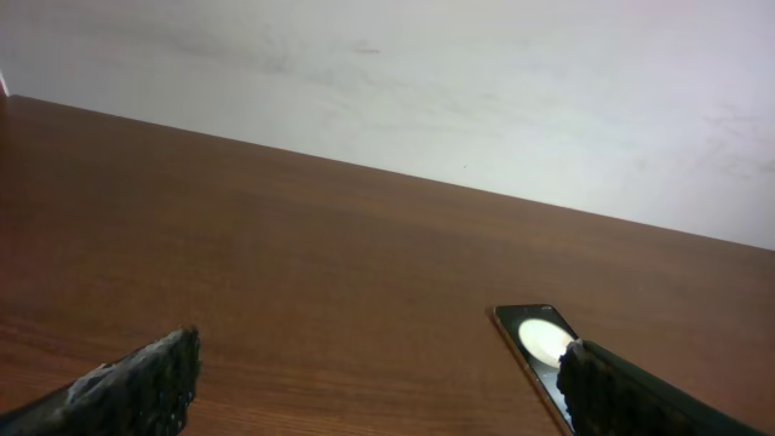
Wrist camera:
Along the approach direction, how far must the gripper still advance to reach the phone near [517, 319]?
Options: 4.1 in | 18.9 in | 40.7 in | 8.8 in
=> 8.8 in
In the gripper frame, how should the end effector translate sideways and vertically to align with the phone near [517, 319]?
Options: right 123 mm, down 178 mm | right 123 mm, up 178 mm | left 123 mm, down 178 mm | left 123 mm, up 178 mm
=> right 123 mm, down 178 mm
